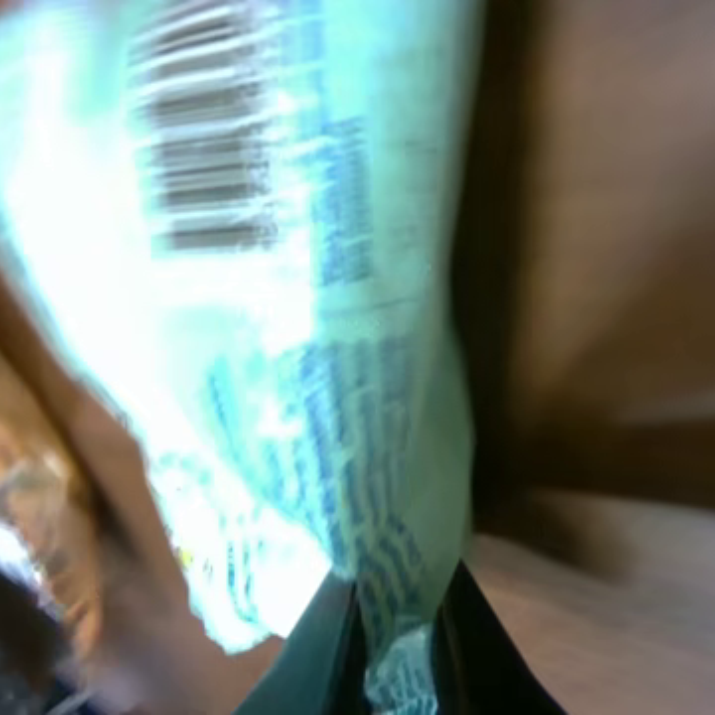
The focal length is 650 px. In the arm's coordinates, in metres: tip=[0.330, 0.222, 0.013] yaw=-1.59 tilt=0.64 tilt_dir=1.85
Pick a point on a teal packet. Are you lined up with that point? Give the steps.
Teal packet: at (203, 147)
Going straight down, the gripper lands at: (479, 495)
Gap right in the image ≈ -0.041 m
Gap up in the image ≈ 0.055 m
Image right, in the arm's axes = (cos(yaw), sin(yaw)) = (cos(-1.59), sin(-1.59)) = (-0.019, -1.000)
Image up, in the arm's axes = (-sin(yaw), cos(yaw)) = (1.000, -0.019)
Move = gap right × image right + gap up × image up = -0.041 × (-0.019, -1.000) + 0.055 × (1.000, -0.019) = (0.056, 0.040) m
Goal = tip + move = (0.330, 0.222) + (0.056, 0.040) = (0.386, 0.262) m
Length of the move = √(0.056² + 0.040²) = 0.069 m
Lined up (within 0.02 m)? 0.069 ≥ 0.02, so no
